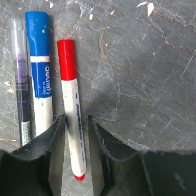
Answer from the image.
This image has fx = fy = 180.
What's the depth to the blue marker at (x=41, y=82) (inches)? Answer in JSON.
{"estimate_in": 5}
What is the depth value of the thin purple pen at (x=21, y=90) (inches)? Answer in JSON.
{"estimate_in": 6}
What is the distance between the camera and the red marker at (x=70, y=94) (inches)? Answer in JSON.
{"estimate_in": 5}
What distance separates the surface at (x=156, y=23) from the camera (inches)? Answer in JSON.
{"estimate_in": 5}
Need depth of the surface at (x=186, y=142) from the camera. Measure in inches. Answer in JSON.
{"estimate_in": 6}
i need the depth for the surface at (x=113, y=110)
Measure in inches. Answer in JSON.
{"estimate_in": 6}
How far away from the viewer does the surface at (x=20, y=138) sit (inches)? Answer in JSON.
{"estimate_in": 6}
